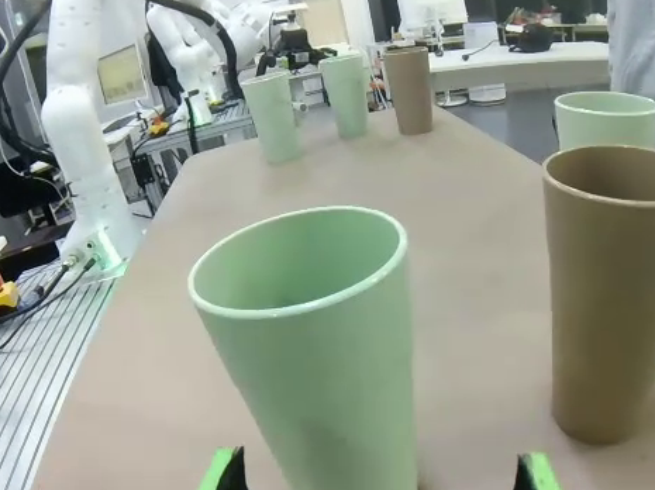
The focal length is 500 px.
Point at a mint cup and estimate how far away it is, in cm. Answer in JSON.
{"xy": [312, 365], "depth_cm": 17.5}
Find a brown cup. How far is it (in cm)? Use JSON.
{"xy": [621, 304], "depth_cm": 21.4}
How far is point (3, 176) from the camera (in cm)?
242.9
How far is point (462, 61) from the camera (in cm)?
182.7
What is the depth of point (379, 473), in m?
0.22
